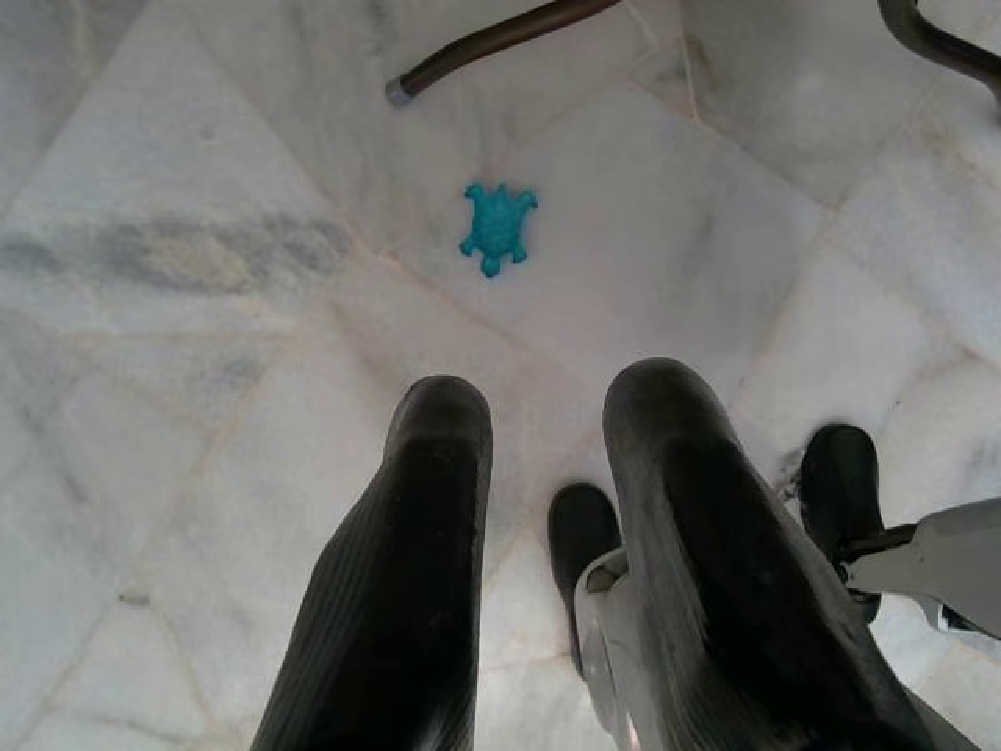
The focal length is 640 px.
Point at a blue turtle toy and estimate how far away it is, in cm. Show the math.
Pixel: (496, 226)
Opposite edges: (494, 275), (502, 184)
Size in pixels = sqrt((502 - 494)**2 + (275 - 184)**2) = 91 px
True size ~ 8.9 cm
Depth = focal length * true size / size in pixels = 640 * 8.9 / 91 = 62.6 cm
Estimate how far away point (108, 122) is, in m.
0.658
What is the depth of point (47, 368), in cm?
65.3
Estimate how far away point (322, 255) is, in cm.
64.1
